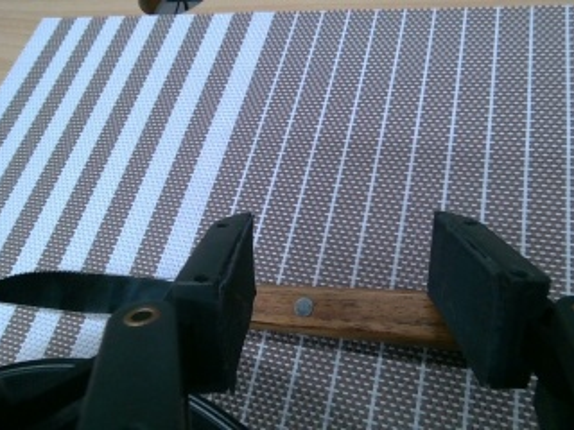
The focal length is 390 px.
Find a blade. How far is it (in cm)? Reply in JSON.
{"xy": [76, 291], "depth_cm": 14.9}
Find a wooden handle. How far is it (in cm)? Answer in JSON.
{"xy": [384, 316], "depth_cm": 9.6}
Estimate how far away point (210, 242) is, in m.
0.08
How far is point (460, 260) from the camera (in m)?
0.08
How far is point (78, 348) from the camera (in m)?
0.14
